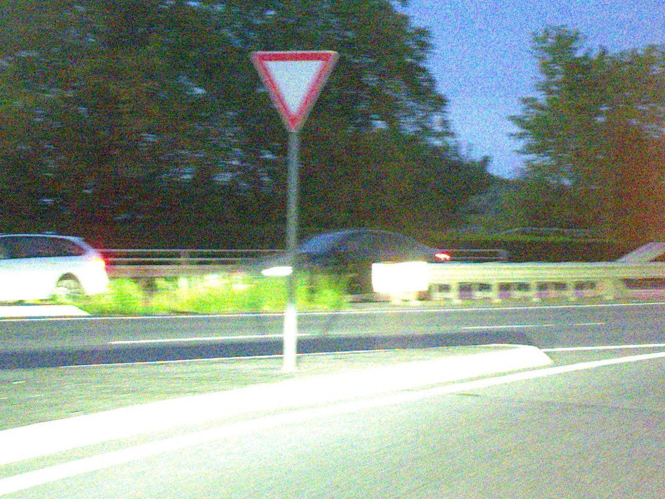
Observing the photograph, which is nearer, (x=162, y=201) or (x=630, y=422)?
(x=630, y=422)

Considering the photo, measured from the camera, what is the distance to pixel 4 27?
162ft

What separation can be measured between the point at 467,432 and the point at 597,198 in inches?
2627

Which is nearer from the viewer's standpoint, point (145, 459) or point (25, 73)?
point (145, 459)

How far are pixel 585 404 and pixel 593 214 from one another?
6386cm

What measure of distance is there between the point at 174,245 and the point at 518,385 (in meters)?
36.5

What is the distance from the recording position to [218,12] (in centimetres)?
5558

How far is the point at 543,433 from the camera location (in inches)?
525

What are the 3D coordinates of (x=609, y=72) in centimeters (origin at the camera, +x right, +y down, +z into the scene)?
(1238, -785, 7692)

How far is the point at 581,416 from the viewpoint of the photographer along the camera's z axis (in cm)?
1469

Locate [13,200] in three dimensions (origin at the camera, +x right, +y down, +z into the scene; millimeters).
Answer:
(-9577, -1456, 52072)

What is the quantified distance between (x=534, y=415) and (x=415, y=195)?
43.3m

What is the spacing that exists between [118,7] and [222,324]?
2787 centimetres

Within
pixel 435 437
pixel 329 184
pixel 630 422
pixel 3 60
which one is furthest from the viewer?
pixel 329 184

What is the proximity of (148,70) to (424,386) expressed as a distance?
113 feet

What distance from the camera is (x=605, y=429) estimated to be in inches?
548

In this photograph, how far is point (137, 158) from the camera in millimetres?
51905

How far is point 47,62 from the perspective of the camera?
50.9 metres

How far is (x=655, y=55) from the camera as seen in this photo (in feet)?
250

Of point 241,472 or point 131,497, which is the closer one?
point 131,497

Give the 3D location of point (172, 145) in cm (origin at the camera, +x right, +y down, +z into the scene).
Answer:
(-480, -308, 5194)

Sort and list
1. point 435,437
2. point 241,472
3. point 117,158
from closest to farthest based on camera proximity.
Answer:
point 241,472 < point 435,437 < point 117,158

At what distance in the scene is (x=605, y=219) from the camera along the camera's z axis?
253ft
